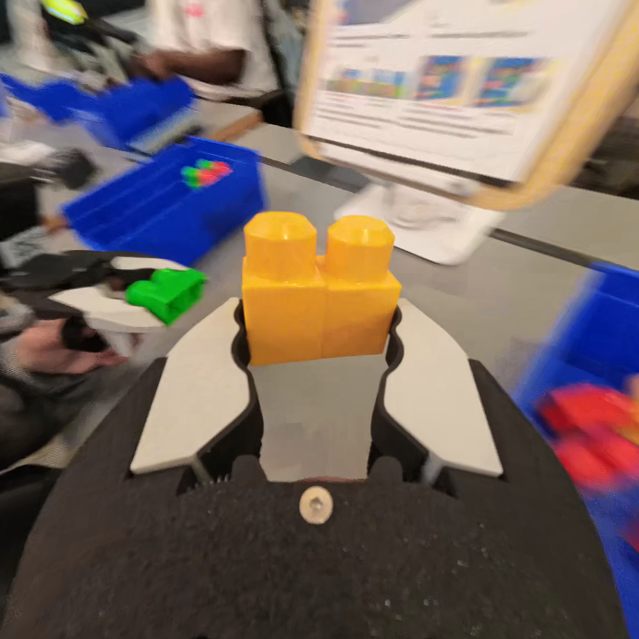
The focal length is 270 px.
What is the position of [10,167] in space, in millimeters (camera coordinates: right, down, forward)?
(-243, -119, 210)

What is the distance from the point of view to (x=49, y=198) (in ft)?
2.20

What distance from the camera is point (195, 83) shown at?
111.6 centimetres

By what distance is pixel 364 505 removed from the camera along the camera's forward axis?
0.162 feet

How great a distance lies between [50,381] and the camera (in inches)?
11.57

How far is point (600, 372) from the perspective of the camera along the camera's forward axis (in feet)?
0.88

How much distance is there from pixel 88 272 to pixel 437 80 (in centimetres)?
39.4

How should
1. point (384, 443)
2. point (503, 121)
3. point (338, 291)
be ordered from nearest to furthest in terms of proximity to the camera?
point (384, 443) < point (338, 291) < point (503, 121)

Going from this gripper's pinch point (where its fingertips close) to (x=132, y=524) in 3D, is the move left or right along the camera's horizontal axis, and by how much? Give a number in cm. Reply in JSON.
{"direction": "left", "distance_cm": 3.4}

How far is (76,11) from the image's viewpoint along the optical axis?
7.533 ft

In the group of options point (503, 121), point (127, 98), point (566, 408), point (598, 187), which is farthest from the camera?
point (598, 187)

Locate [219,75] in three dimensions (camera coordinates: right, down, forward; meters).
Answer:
(-0.385, -0.940, 1.032)

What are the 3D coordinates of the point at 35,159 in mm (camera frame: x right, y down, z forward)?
(-935, -528, 884)

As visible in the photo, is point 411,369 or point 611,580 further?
point 411,369

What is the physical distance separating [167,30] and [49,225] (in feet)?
3.49

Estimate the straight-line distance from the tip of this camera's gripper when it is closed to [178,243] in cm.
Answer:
38.0

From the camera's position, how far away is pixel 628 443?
201 mm

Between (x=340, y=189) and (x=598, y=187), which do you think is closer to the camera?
(x=340, y=189)

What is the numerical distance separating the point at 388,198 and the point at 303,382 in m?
0.38

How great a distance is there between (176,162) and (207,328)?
1.987ft

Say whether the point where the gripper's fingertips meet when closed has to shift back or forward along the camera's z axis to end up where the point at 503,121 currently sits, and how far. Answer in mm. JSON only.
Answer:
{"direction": "forward", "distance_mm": 104}

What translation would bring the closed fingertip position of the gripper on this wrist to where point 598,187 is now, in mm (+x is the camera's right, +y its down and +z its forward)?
(1527, -714, 1323)

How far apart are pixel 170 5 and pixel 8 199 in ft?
4.64

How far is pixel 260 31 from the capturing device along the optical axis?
3.659 ft

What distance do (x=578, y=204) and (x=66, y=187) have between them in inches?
43.44

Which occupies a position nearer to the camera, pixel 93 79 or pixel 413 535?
pixel 413 535

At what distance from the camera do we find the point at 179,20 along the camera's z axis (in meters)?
1.05
